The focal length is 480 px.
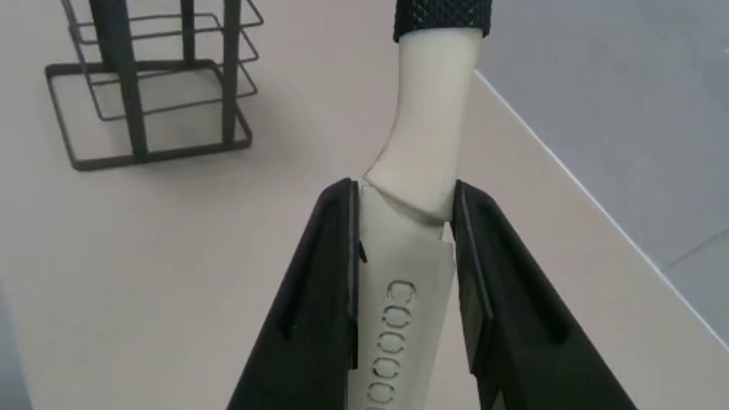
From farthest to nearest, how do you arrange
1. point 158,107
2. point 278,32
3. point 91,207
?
point 278,32, point 158,107, point 91,207

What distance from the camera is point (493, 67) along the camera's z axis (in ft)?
2.18

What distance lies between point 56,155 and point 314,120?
263 mm

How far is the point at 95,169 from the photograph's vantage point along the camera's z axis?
0.41 metres

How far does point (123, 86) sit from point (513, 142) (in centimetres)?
47.4

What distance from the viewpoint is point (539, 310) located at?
8.6 cm

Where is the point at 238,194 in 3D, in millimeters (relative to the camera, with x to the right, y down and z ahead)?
(-120, -10, 454)

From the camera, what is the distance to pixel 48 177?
1.284 feet

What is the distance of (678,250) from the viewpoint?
1.752ft

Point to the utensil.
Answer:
(430, 95)

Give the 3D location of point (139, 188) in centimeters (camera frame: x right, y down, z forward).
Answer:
(-19.7, -1.4, 41.6)

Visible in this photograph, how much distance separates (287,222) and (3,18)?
353 mm

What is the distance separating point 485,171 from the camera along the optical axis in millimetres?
600

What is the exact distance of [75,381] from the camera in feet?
1.03

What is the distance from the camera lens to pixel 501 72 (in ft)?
2.15

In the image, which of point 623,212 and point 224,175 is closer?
point 224,175

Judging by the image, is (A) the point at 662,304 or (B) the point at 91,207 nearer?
(B) the point at 91,207

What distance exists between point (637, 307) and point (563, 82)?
28.3 centimetres
